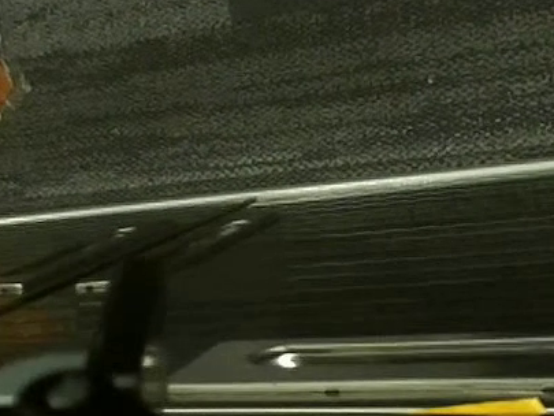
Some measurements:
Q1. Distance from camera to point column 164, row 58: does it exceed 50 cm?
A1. yes

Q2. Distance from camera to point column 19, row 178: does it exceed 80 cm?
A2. yes

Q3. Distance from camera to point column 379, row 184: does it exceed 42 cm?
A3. yes

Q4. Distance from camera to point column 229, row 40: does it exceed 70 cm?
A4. yes

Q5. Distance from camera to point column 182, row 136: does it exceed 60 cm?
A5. yes

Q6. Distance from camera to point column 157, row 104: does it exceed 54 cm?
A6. yes

